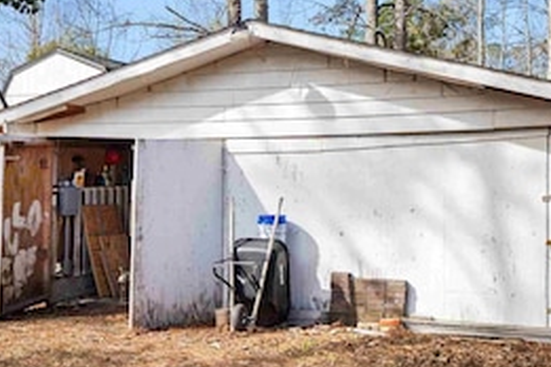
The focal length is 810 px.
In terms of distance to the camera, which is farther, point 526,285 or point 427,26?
point 427,26

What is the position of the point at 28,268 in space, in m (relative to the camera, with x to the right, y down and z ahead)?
(-2.58, 0.89, 8.79)

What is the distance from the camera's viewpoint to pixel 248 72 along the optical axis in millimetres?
8031

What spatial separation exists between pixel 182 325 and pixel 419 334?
221 centimetres

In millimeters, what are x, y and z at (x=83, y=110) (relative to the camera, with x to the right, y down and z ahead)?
(-2073, -802, 8950)

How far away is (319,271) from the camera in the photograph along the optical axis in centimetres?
775

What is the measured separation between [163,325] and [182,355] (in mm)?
1103

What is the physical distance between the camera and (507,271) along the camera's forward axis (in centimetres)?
698

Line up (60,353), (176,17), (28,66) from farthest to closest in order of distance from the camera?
(28,66), (176,17), (60,353)

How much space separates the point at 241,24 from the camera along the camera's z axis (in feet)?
25.1

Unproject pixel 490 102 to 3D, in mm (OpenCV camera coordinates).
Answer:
(1910, -721, 6980)

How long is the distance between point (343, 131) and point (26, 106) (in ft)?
11.5

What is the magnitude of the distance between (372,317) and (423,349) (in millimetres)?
1024

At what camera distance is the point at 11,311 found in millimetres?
8467

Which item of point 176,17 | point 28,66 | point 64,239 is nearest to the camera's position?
point 64,239

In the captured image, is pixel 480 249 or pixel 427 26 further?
pixel 427 26

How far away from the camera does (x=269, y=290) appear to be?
7.51 metres

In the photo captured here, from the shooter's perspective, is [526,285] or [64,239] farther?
[64,239]

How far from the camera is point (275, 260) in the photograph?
7523 mm

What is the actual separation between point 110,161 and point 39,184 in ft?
5.33

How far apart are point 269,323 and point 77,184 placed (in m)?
3.19

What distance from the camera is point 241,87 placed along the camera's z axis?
8.05 m

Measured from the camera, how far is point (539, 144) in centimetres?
682
